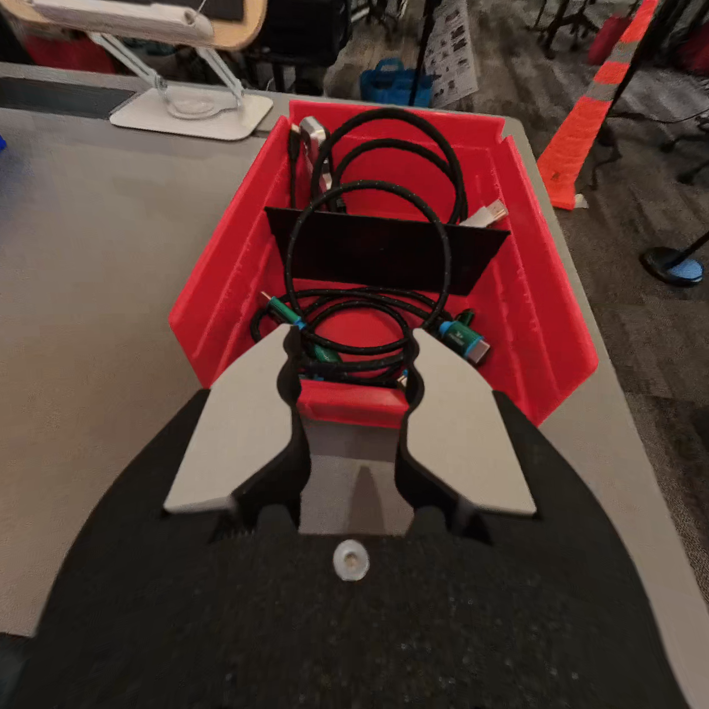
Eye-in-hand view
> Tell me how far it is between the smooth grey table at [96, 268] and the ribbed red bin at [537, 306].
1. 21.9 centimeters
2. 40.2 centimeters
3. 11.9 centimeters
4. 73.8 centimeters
2
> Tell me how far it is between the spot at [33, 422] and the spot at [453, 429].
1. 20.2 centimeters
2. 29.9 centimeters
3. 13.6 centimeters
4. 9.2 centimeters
2
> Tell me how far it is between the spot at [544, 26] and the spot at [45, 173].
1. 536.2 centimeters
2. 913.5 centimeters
1
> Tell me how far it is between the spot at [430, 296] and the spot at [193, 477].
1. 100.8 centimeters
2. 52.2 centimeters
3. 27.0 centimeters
3
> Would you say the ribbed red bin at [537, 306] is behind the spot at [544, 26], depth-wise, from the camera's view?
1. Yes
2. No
2
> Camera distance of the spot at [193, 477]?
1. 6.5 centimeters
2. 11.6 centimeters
1
